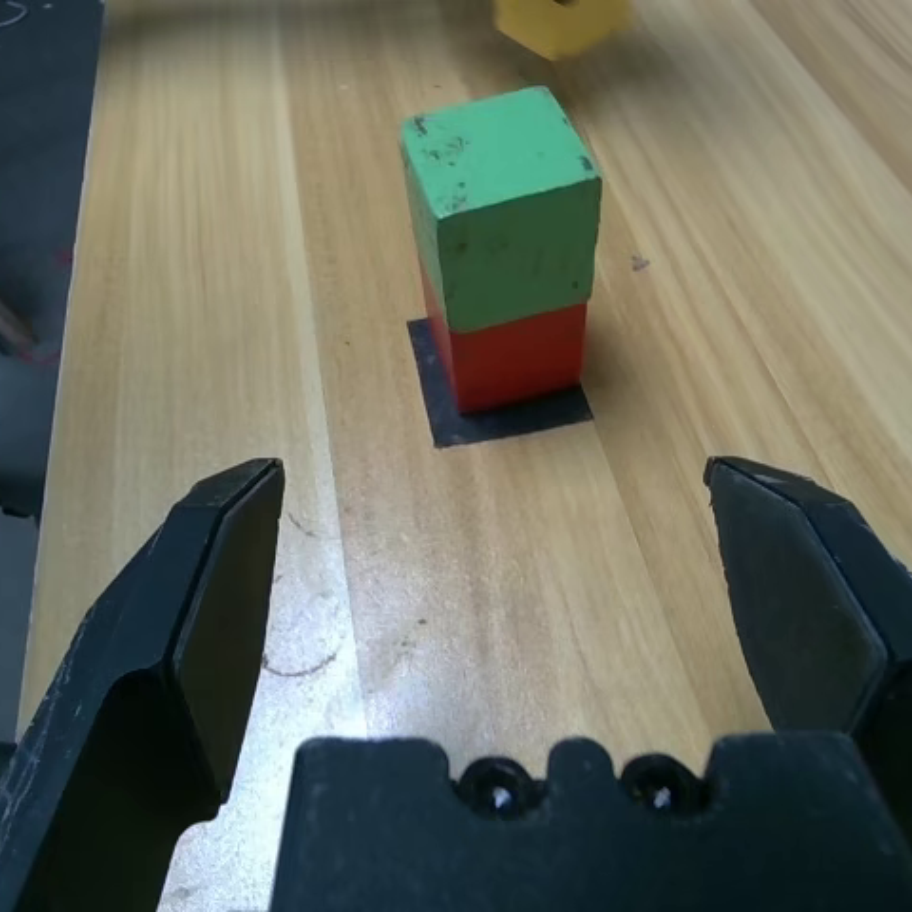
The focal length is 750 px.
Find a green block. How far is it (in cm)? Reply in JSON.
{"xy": [500, 171], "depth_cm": 17.8}
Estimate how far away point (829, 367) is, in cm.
23.2
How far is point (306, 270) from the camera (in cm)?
27.9
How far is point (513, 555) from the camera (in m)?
0.206
